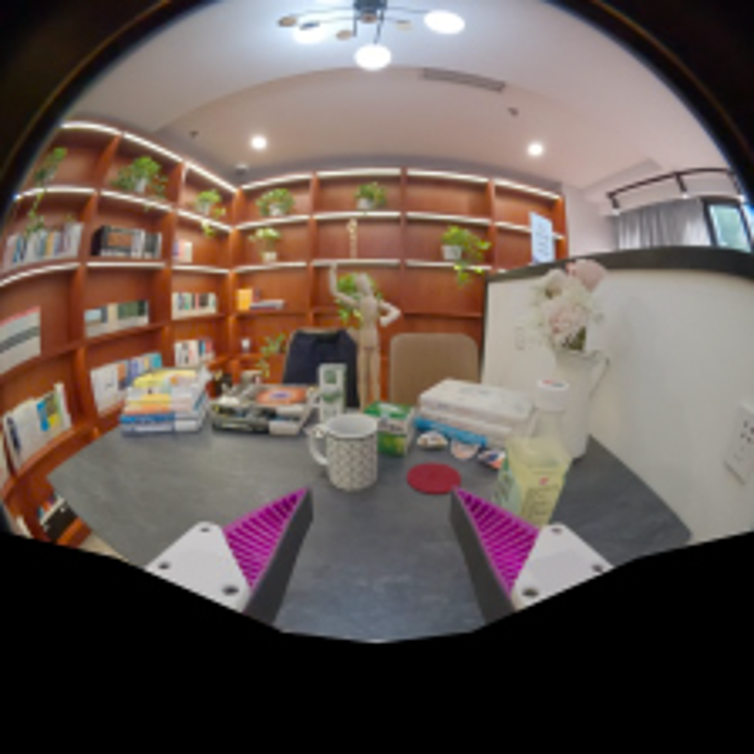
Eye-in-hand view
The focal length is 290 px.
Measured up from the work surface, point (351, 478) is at 1 in.
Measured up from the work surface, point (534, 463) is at 6 in.
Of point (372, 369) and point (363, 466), point (372, 369) is higher.
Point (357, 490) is 0 in above the work surface.
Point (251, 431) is 0 in above the work surface.
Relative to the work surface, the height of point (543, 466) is 6 in.
